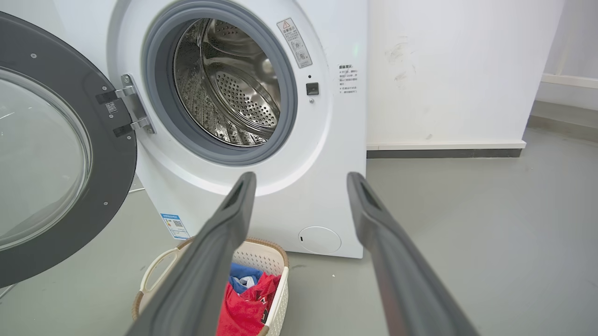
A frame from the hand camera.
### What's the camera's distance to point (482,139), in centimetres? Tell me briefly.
Relative to the camera, point (482,139) sits at a depth of 94.2 cm.

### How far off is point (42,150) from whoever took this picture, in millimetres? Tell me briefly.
The range from the camera to point (42,150) is 389 mm.

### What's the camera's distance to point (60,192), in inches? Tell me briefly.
The distance from the camera to point (60,192) is 16.6 in.

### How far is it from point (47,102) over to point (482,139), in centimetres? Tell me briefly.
Point (47,102) and point (482,139) are 132.9 cm apart.

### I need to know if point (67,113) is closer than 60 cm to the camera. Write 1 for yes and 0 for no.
1

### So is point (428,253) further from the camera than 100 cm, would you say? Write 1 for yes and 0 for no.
0

